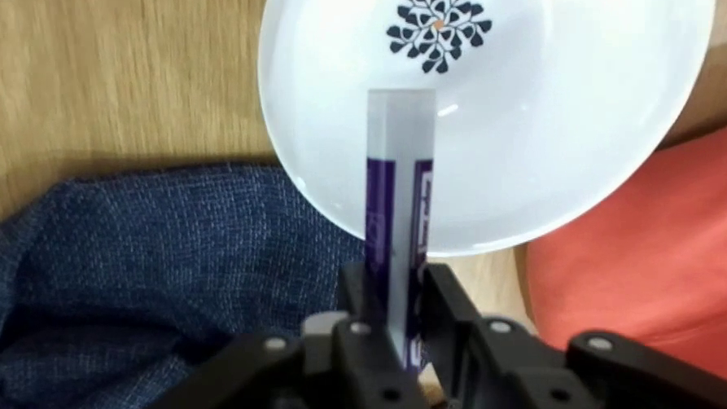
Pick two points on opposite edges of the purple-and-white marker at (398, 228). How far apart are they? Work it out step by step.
Real span ≈ 1.6 cm
Opposite edges: (366, 228), (428, 229)
Span in the image = √((428 − 366)² + (229 − 228)²) = 62 px
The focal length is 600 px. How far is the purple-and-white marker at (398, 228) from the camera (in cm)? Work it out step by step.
Depth = focal length × real span / span in the image = 600 × 1.6 / 62 = 15.5 cm
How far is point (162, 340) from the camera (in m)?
0.32
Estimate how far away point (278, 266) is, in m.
0.30
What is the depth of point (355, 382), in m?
0.10
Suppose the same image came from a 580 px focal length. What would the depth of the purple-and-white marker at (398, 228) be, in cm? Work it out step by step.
Depth = focal length × real span / span in the image = 580 × 1.6 / 62 = 15.0 cm
